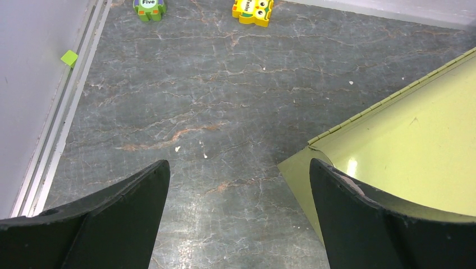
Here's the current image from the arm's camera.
Suppose a detector swapped the horizontal pixel positions of the yellow toy block at (245, 12) and the green toy block at (154, 11), with x growing rightward. Would the x-value it gives the yellow toy block at (245, 12) be too small or too large?
Too small.
Which way would a fan aimed from the yellow toy block at (245, 12) at the green toy block at (154, 11) push the air, right or left as seen by the camera?
Left.
